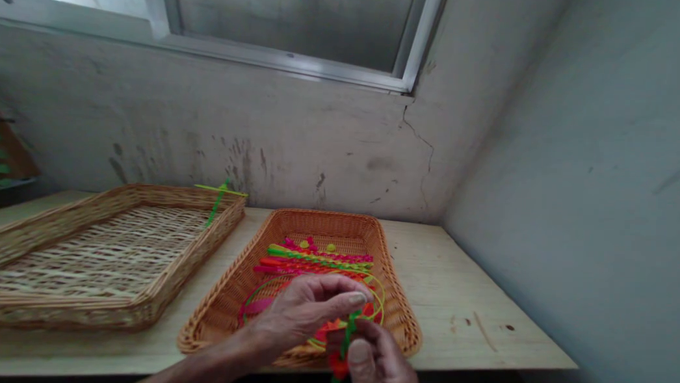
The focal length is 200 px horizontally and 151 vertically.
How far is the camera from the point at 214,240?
1.587 feet

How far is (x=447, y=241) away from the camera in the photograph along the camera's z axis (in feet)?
2.165

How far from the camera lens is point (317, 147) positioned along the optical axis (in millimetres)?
634

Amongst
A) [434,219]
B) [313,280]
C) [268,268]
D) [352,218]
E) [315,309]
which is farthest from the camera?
[434,219]

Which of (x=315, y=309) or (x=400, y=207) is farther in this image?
(x=400, y=207)

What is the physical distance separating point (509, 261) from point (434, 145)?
1.669 feet

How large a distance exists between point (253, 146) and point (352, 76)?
0.393 metres

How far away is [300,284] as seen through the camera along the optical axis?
198 millimetres

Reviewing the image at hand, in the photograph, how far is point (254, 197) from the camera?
0.721 metres

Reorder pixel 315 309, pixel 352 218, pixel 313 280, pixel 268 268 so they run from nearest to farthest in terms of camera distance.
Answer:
pixel 315 309
pixel 313 280
pixel 268 268
pixel 352 218

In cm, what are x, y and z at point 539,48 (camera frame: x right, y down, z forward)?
(49.0, -46.7, 47.8)

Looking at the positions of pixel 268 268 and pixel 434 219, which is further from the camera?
pixel 434 219

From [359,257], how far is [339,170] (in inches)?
14.29

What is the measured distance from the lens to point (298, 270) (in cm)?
41.8

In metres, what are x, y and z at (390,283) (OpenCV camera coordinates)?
(0.092, 0.221, 0.359)

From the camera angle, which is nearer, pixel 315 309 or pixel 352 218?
pixel 315 309

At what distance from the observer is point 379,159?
2.181ft

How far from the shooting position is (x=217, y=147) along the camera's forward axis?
2.050ft

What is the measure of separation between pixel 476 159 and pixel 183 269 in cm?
84.3

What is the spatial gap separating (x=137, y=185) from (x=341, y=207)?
0.596 m

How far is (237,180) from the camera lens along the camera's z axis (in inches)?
26.86

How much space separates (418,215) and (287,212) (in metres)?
0.525

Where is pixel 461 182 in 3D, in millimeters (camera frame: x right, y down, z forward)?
(429, -44, 691)
